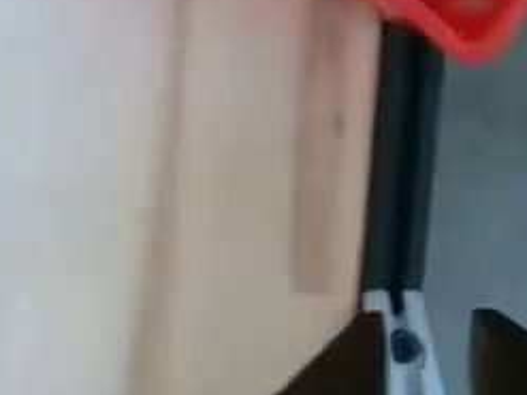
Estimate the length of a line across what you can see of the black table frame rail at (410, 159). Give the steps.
Real span ~ 2.1 cm
Endpoints: (373, 156), (435, 161)
Apparent span = sqrt((435 - 373)**2 + (161 - 156)**2) = 62 px
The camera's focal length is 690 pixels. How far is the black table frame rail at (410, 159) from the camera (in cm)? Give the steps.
Distance from the camera = focal length * real span / apparent span = 690 * 2.1 / 62 = 23.4 cm
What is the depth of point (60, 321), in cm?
19.8
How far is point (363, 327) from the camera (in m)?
0.097
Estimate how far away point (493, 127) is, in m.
1.034
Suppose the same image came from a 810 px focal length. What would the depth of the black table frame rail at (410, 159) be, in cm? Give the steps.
Distance from the camera = focal length * real span / apparent span = 810 * 2.1 / 62 = 27.4 cm
